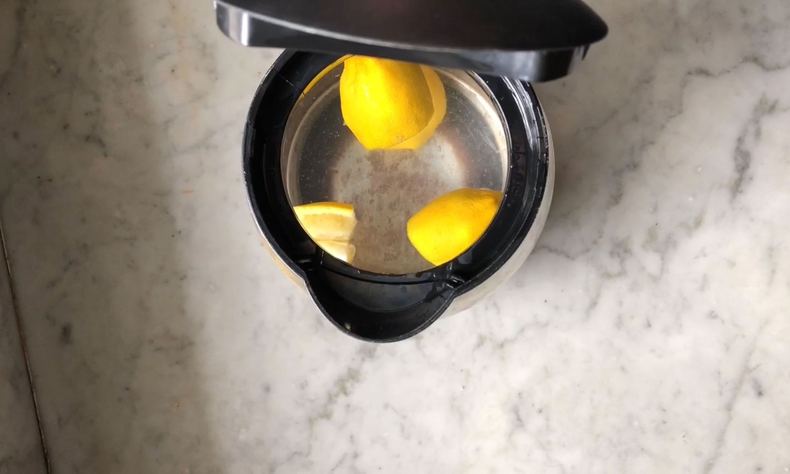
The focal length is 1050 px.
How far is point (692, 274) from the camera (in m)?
0.556
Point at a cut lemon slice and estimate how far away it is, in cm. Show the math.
Pixel: (327, 220)
Edge pixels: (294, 212), (355, 225)
Size in the image = √((355 − 294)² + (225 − 212)²) = 62 px
Real size ≈ 3.1 cm
Distance = focal length × real size / size in the image = 1050 × 3.1 / 62 = 52.5 cm
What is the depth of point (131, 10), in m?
0.591
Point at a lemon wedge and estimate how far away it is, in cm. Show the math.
Pixel: (391, 102)
Edge pixels: (340, 84), (442, 119)
Size in the image = √((442 − 340)² + (119 − 84)²) = 108 px
Real size ≈ 5.1 cm
Distance = focal length × real size / size in the image = 1050 × 5.1 / 108 = 49.6 cm
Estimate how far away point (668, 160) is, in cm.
56.2
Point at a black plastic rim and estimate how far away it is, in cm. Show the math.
Pixel: (352, 283)
Edge pixels: (248, 190), (525, 235)
Size in the image = √((525 − 248)² + (235 − 190)²) = 281 px
Real size ≈ 13.0 cm
Distance = focal length × real size / size in the image = 1050 × 13.0 / 281 = 48.6 cm
